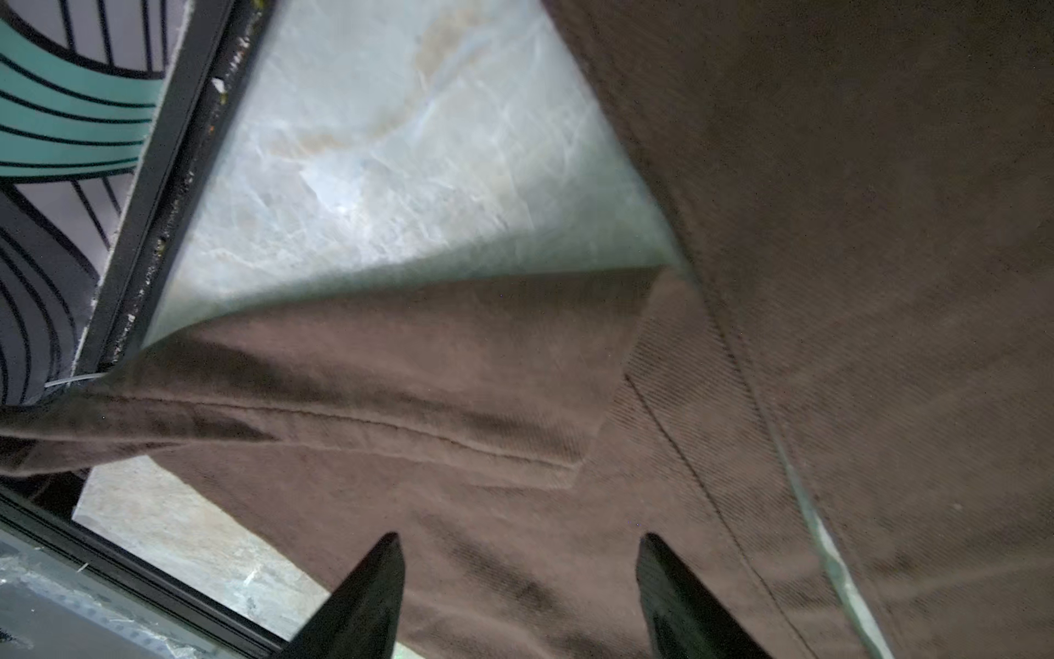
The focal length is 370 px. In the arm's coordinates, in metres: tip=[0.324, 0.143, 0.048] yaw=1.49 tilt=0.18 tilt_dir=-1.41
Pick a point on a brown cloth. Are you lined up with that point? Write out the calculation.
Brown cloth: pixel (521, 422)
Where the gripper would land: (532, 457)
Offset right in the picture: about -0.004 m
Offset up in the picture: about 0.011 m
Picture right, in the arm's axes = (cos(yaw), sin(yaw)) = (cos(1.49), sin(1.49)) = (0.081, 0.997)
Picture up, in the arm's axes = (-sin(yaw), cos(yaw)) = (-0.997, 0.081)
Move = offset right * picture right + offset up * picture up = -0.004 * (0.081, 0.997) + 0.011 * (-0.997, 0.081) = (-0.011, -0.003) m
New position = tip + move = (0.324, 0.143) + (-0.011, -0.003) = (0.313, 0.140) m
Distance to move = sqrt((-0.011)^2 + (-0.003)^2) = 0.011 m
Lined up (within 0.02 m)? 0.011 < 0.02, so yes
